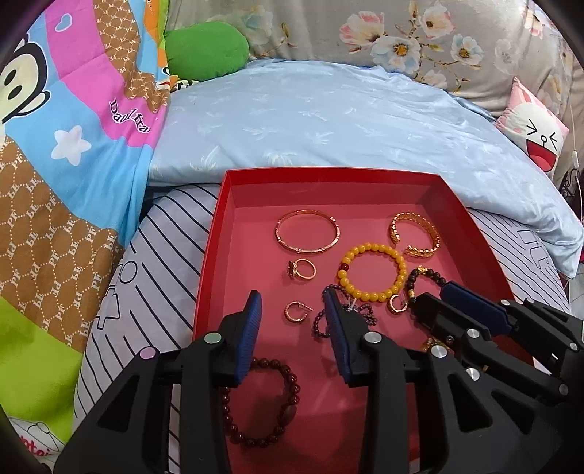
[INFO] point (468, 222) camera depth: 18 cm
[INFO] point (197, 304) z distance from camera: 12 cm
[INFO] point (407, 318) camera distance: 16 cm
